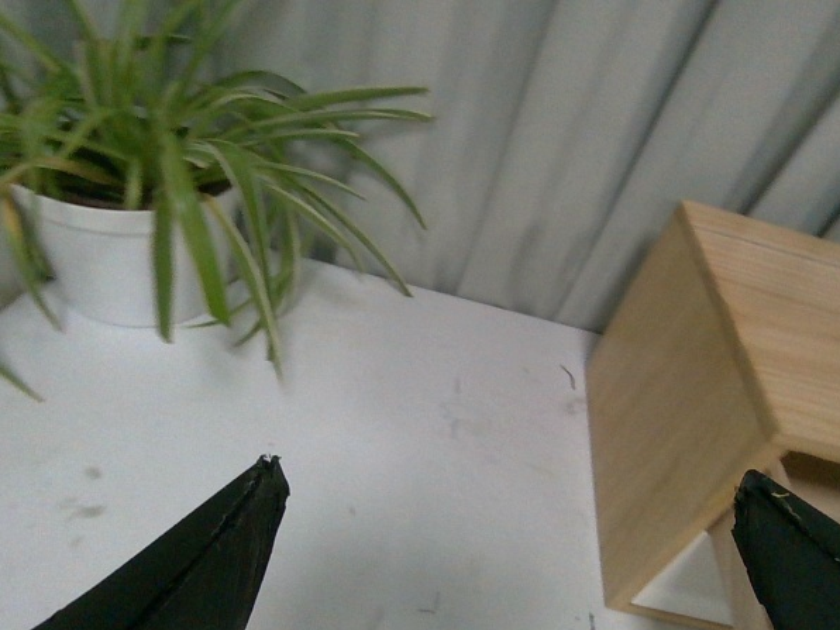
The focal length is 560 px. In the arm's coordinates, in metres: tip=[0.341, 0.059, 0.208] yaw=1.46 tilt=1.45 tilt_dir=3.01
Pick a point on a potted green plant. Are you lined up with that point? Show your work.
Potted green plant: pixel (113, 254)
Going straight down, the gripper lands: below the picture
Offset right in the picture ≈ -0.234 m
Offset up in the picture ≈ 0.320 m
Picture right, in the arm's axes = (cos(yaw), sin(yaw)) = (cos(1.46), sin(1.46)) = (0.111, 0.994)
Picture up, in the arm's axes = (-sin(yaw), cos(yaw)) = (-0.994, 0.111)
Move = offset right × picture right + offset up × picture up = -0.234 × (0.111, 0.994) + 0.320 × (-0.994, 0.111) = (-0.344, -0.197) m
Target = tip + move = (0.341, 0.059) + (-0.344, -0.197) = (-0.003, -0.138) m
Length of the move = √((-0.344)² + (-0.197)²) = 0.396 m
Lined up (within 0.02 m)? 0.396 ≥ 0.02, so no
